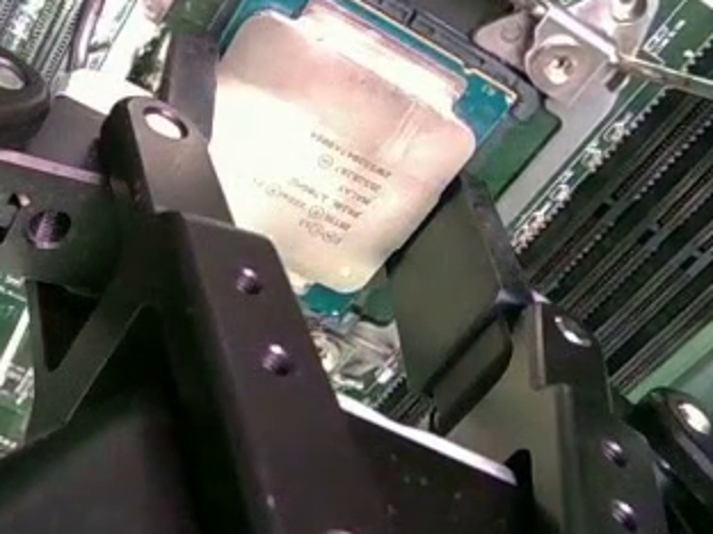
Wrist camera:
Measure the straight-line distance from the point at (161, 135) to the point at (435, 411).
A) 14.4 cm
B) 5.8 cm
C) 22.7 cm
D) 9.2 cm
B

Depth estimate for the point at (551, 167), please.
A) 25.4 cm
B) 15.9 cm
B

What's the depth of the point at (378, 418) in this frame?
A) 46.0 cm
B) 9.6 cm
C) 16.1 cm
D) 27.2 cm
B

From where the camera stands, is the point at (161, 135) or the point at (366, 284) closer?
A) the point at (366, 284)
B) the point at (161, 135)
B

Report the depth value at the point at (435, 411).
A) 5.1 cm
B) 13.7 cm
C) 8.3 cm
B

